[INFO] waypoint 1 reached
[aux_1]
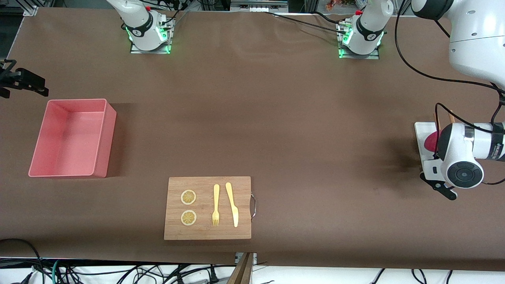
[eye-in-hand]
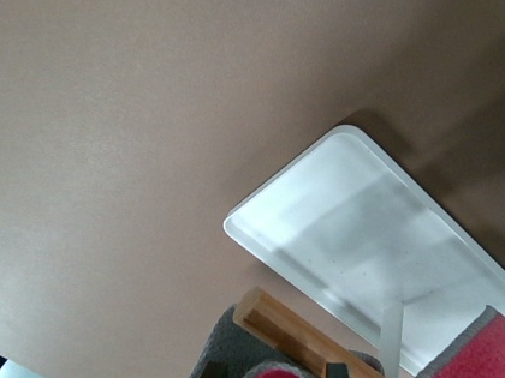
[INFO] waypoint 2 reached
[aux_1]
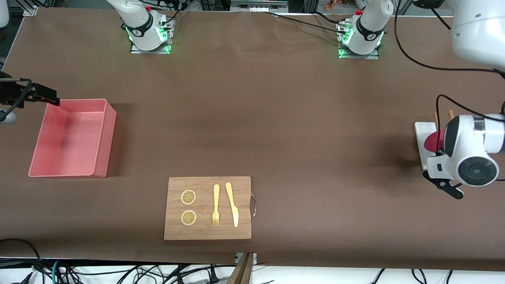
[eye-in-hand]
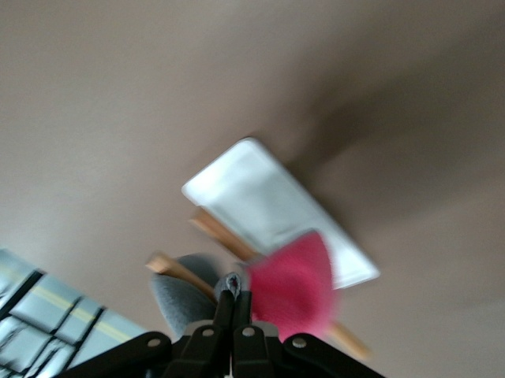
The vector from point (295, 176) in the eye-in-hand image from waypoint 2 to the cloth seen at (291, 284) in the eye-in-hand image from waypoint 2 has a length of 11.8 centimeters.
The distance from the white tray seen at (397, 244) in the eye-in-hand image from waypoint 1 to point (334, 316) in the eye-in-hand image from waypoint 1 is 8.4 centimeters.
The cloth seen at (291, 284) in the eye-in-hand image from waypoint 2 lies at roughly 23.9 centimeters from the camera.
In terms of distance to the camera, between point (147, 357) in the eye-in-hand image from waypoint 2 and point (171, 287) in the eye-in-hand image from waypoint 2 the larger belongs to point (171, 287) in the eye-in-hand image from waypoint 2.
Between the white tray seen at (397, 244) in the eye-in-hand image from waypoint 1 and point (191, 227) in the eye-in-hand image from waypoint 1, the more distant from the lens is point (191, 227) in the eye-in-hand image from waypoint 1.
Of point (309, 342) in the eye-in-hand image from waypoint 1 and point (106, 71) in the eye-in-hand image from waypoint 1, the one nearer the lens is point (309, 342) in the eye-in-hand image from waypoint 1.
